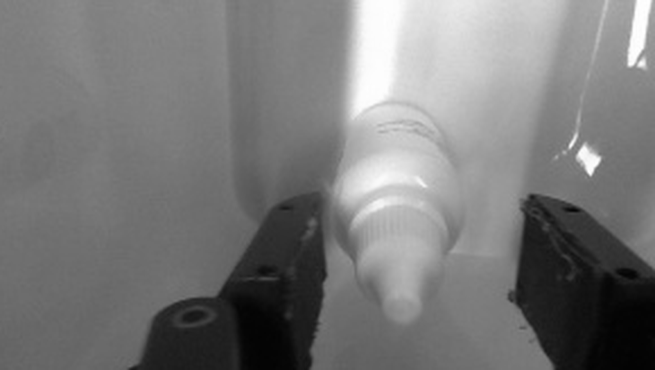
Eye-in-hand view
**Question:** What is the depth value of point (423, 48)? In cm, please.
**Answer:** Roughly 13.9 cm from the viewpoint.

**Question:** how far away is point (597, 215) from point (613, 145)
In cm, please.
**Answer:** Roughly 2.4 cm.

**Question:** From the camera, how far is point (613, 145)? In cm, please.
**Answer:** 14.1 cm or so.

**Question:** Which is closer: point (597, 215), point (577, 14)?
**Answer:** Point (577, 14) is closest.

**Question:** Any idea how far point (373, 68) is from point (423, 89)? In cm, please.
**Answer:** About 1.6 cm, straight-line.

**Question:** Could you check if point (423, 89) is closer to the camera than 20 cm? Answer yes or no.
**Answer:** yes

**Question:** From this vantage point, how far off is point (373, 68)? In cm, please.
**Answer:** 14.3 cm or so.

